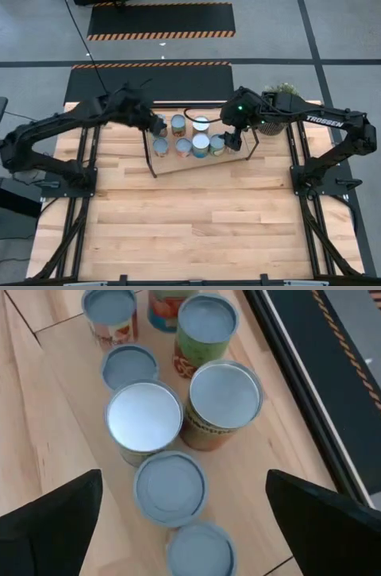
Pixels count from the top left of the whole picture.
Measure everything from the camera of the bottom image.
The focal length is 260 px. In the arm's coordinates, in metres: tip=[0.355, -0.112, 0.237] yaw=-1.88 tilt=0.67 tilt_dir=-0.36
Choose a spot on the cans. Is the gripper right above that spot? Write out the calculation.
Cans: pixel (144, 416)
Where the gripper would land: (169, 499)
Offset right in the picture ≈ -0.023 m
Offset up in the picture ≈ 0.068 m
Picture right, in the arm's axes = (cos(yaw), sin(yaw)) = (cos(-1.88), sin(-1.88)) = (-0.304, -0.953)
Picture up, in the arm's axes = (-sin(yaw), cos(yaw)) = (0.953, -0.304)
Move = offset right × picture right + offset up × picture up = -0.023 × (-0.304, -0.953) + 0.068 × (0.953, -0.304) = (0.072, 0.001) m
Target = tip + move = (0.355, -0.112) + (0.072, 0.001) = (0.427, -0.111) m
Distance to move = √(0.072² + 0.001²) = 0.072 m
Lined up (within 0.02 m)? 0.072 ≥ 0.02, so no
